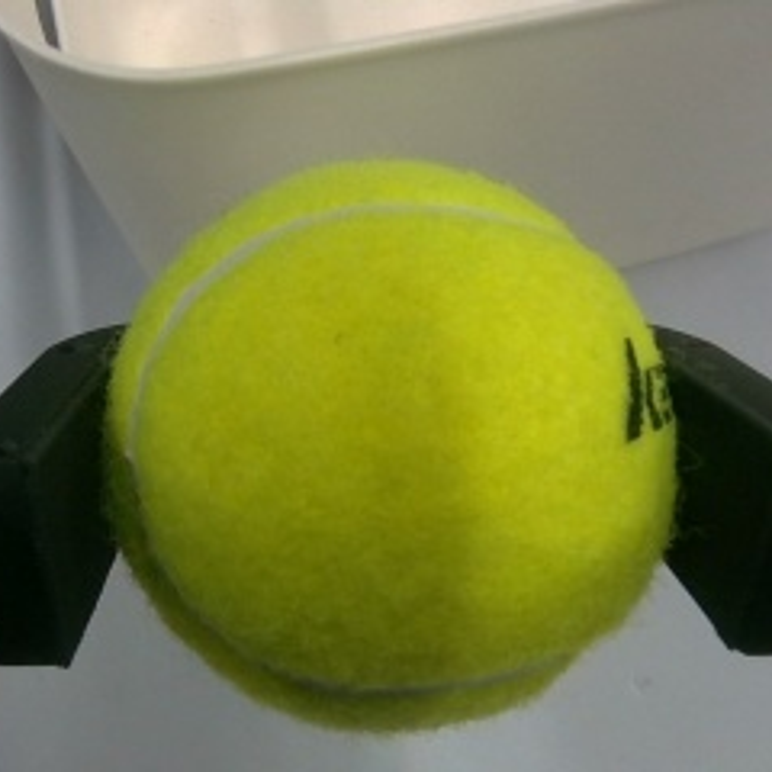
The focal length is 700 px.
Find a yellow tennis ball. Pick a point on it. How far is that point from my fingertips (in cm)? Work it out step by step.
Where the fingertips would meet: pixel (379, 426), depth ≈ 11.2 cm
Yellow tennis ball: pixel (394, 426), depth ≈ 7.2 cm
Ahead = object depth − fingertip depth = 7.2 − 11.2 = -4.0 cm
Right of the fingertips ≈ -0.2 cm
Down from the fingertips ≈ -0.2 cm
Distance = √(ahead² + right² + down²) = √((-4.0)² + (-0.2)² + (-0.2)²) = 4.0 cm
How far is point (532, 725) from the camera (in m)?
0.209
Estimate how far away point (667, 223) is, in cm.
21.1
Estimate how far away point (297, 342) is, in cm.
7.4
